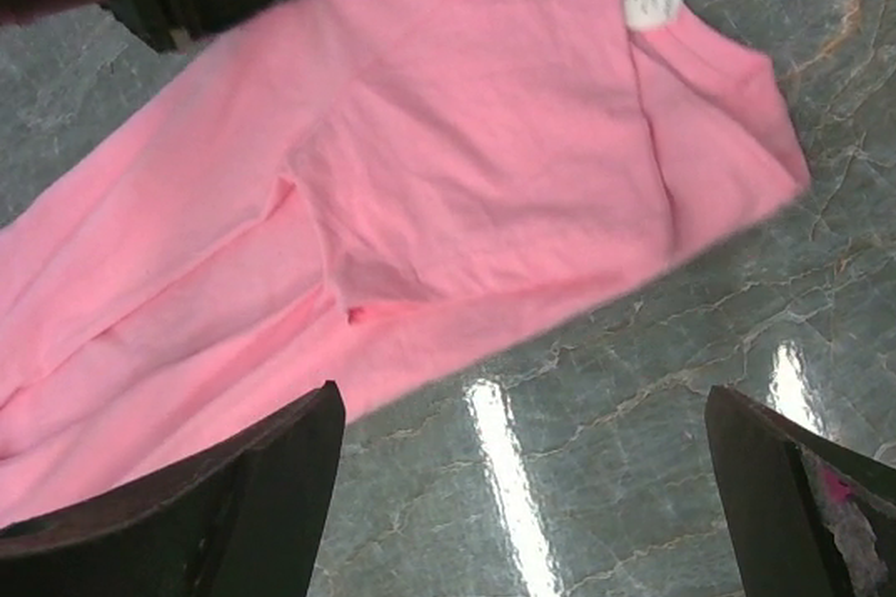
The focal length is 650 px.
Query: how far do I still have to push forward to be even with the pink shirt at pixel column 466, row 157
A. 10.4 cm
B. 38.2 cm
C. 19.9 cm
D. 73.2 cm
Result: C. 19.9 cm
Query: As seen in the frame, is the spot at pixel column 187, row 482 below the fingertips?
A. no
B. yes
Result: B. yes
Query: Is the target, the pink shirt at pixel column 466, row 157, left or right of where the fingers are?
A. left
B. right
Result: A. left
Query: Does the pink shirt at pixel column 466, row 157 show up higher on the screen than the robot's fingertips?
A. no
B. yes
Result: B. yes
